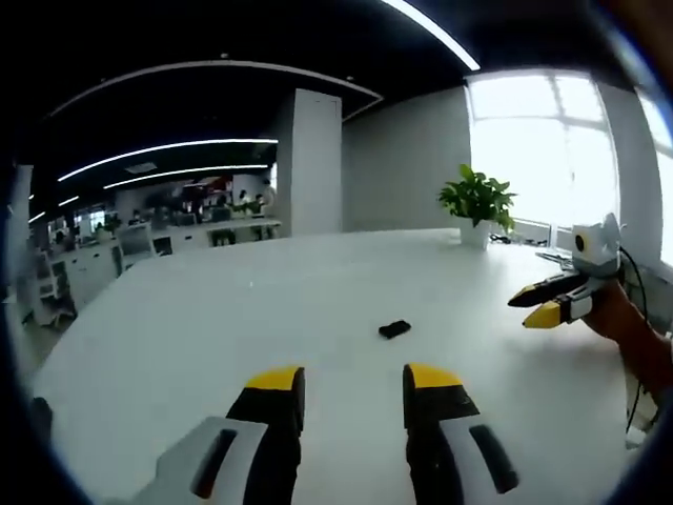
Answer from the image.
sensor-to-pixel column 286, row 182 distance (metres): 2.71
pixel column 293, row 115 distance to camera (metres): 2.31
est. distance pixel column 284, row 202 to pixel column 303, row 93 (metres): 1.55
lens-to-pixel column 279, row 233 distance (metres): 3.17
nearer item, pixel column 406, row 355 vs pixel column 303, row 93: pixel column 406, row 355
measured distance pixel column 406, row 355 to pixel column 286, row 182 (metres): 2.88
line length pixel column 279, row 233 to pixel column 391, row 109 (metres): 2.45
